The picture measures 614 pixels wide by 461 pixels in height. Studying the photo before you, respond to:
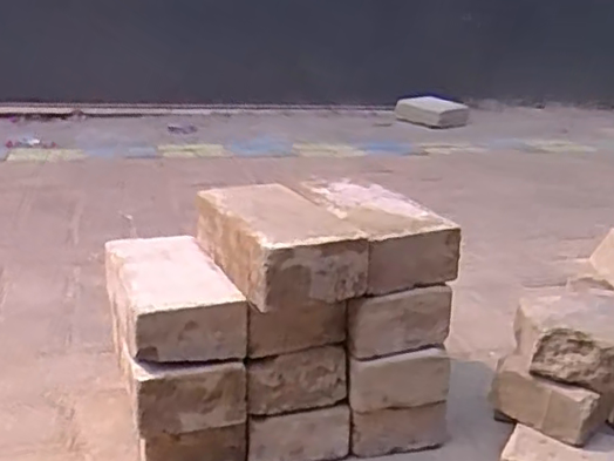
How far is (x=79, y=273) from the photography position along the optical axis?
114.6 centimetres

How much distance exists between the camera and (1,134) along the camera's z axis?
209.0cm

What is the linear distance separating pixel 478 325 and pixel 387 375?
37.7cm

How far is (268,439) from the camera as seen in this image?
0.72 meters

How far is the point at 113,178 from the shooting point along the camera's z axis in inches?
66.85

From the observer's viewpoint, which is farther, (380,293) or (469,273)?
(469,273)

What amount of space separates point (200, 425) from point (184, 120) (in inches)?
66.48

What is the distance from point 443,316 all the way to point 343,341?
10.4 centimetres

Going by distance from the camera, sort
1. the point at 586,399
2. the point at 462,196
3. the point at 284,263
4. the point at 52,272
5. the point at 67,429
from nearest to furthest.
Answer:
the point at 284,263
the point at 586,399
the point at 67,429
the point at 52,272
the point at 462,196

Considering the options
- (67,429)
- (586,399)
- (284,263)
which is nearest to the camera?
(284,263)

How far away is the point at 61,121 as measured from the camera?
2244mm

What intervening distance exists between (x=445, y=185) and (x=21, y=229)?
3.183 feet

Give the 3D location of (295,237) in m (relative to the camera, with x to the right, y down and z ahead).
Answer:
(-0.010, 0.006, 0.637)

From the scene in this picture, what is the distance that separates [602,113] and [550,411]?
205.5cm

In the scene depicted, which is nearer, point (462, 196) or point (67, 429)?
point (67, 429)

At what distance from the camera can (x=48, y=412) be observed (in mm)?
797

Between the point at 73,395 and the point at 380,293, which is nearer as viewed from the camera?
the point at 380,293

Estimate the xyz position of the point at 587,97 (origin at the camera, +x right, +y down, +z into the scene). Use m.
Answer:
(0.947, -0.447, 2.476)

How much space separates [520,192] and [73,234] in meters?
1.01

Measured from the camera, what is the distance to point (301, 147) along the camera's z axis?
204.9 centimetres

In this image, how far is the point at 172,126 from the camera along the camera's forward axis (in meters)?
2.24

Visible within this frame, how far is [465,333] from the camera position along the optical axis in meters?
1.03

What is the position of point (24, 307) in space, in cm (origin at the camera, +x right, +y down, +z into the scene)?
(-41.3, 11.3, 103.9)
